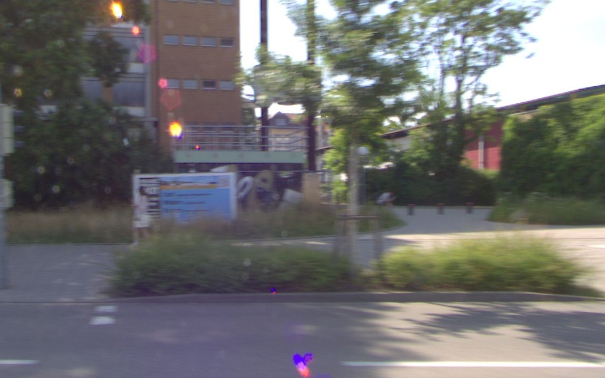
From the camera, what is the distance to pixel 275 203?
18.0 m

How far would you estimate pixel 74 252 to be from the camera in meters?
12.5

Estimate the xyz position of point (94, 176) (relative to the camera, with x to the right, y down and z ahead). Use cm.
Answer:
(-975, -59, 2358)

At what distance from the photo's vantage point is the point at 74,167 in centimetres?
2377

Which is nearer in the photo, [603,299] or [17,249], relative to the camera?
[603,299]

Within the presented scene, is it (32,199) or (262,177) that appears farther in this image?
(32,199)

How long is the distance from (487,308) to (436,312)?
835 millimetres

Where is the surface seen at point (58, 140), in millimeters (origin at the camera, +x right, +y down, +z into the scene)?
(-8686, -1681, 17793)

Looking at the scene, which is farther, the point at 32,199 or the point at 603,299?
the point at 32,199

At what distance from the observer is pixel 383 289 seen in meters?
8.48

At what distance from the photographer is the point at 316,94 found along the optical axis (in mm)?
8707

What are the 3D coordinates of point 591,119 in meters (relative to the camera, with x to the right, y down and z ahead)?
(14.87, -3.44, 29.94)

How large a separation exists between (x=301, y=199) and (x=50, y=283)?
35.5 ft

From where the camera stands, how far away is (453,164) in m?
41.7

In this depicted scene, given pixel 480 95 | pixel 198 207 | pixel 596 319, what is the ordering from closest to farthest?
pixel 596 319
pixel 198 207
pixel 480 95

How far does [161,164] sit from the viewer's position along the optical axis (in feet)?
89.7

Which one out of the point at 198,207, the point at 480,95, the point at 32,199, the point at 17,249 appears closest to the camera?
the point at 17,249

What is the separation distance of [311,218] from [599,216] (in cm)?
1082

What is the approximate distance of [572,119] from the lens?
103 ft

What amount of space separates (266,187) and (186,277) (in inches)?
434

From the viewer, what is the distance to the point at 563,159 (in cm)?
3144

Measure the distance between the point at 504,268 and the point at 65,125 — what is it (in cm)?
1518

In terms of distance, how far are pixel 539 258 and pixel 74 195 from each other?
65.8 feet
